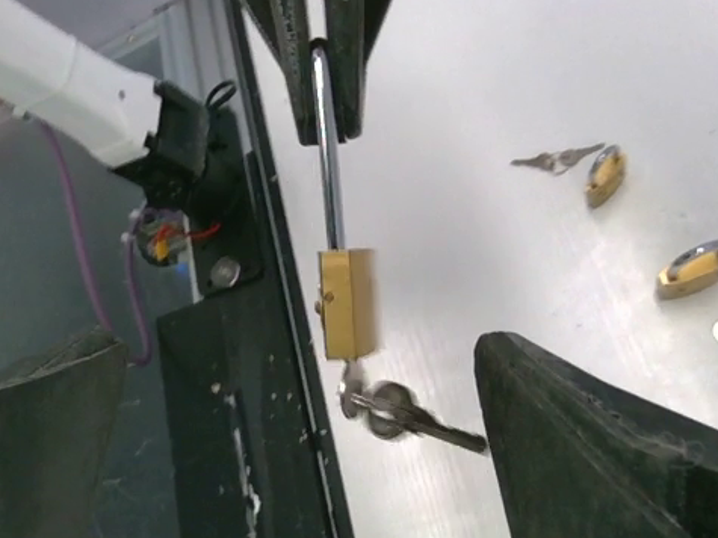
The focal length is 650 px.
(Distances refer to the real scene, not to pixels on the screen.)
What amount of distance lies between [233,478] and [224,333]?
0.128 meters

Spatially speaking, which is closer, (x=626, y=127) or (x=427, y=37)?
(x=626, y=127)

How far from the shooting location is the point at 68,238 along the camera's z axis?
2.329ft

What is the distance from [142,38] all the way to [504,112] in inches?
18.08

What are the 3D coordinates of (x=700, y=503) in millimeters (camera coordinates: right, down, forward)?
(34, 24, 68)

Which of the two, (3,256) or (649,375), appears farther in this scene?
(3,256)

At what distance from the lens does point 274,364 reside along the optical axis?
0.567m

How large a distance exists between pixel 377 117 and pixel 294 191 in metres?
0.105

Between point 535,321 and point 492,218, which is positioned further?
point 492,218

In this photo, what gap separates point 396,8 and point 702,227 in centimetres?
35.1

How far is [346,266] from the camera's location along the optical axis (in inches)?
6.10

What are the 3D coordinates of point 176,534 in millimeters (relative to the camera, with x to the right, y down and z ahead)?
(-157, 228, 552)

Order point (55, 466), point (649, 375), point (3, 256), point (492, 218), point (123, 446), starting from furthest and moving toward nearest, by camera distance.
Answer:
point (3, 256) → point (123, 446) → point (492, 218) → point (649, 375) → point (55, 466)

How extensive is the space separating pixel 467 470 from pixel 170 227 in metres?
0.365

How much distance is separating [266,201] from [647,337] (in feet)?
1.136

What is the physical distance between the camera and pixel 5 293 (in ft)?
2.367

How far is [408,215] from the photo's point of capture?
0.571m

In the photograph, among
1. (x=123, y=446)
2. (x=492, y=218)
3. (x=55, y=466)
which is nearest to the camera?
(x=55, y=466)

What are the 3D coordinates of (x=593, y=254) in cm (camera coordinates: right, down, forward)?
(17.5, -1.1, 50.3)

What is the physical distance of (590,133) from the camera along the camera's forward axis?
533mm

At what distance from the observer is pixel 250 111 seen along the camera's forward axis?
66.5cm

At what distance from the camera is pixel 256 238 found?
0.610 meters

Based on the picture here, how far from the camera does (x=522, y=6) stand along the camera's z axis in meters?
0.594
